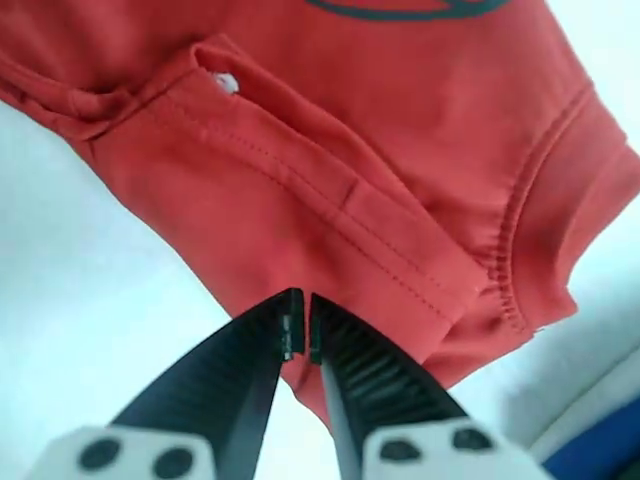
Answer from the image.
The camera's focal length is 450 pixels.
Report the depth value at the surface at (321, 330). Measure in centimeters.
Close to 11.5 cm.
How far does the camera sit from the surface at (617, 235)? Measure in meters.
About 0.162 m.
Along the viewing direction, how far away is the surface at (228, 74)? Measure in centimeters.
Looks like 13.7 cm.
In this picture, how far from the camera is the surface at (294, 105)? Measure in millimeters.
138 mm or so.
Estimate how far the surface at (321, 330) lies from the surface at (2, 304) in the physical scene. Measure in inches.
Around 4.6 in, point to point.
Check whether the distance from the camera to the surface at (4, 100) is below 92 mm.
Nope.
